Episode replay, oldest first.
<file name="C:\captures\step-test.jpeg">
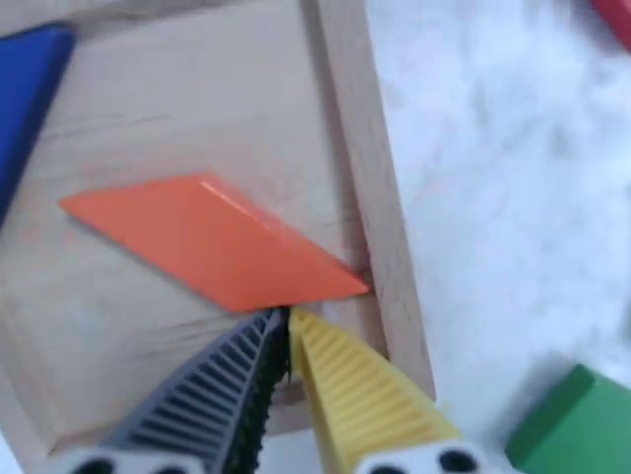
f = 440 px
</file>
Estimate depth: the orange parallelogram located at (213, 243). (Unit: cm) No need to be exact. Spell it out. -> eleven centimetres
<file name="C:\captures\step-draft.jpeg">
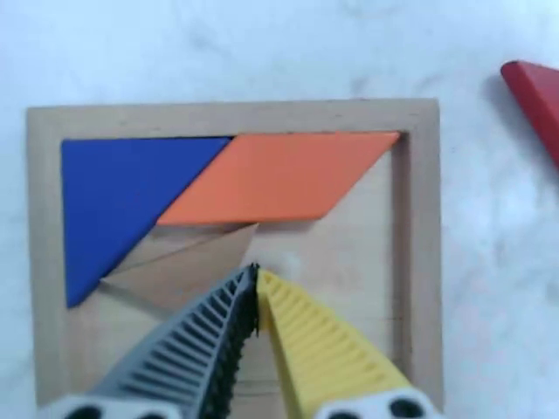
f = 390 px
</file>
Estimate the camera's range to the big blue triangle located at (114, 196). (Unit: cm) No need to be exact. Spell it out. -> eleven centimetres
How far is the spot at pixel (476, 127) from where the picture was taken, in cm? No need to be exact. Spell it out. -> thirteen centimetres
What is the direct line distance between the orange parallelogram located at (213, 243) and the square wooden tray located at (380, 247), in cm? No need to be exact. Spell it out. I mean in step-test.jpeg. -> four centimetres
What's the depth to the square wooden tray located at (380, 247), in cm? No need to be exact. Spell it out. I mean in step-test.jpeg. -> eleven centimetres
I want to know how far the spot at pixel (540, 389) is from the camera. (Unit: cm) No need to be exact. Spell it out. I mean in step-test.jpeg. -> thirteen centimetres
